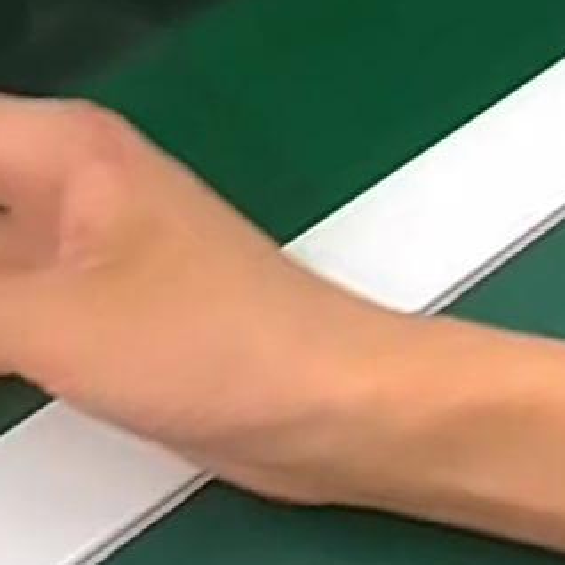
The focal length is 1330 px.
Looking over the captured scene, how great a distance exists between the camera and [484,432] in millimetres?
279

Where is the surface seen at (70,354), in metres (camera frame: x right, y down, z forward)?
(-0.043, 0.014, 0.281)

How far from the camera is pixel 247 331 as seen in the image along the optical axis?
27.9 cm

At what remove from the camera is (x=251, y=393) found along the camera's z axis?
0.280 meters

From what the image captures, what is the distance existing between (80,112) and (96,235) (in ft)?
0.090

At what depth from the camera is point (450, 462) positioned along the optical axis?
28.3cm

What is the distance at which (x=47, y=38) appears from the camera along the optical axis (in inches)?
44.64

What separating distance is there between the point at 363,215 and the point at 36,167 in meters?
0.118

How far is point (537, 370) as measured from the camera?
28.1 cm

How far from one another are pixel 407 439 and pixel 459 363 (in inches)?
0.75

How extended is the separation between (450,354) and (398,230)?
0.098m

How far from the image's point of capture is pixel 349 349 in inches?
11.13

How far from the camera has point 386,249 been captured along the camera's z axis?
0.376m

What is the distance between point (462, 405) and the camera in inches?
10.95

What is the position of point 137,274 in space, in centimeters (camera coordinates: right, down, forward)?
(-2.9, -0.2, 27.7)

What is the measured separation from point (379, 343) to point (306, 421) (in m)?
0.022

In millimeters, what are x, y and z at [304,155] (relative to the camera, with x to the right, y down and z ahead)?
(19, -109, 1148)
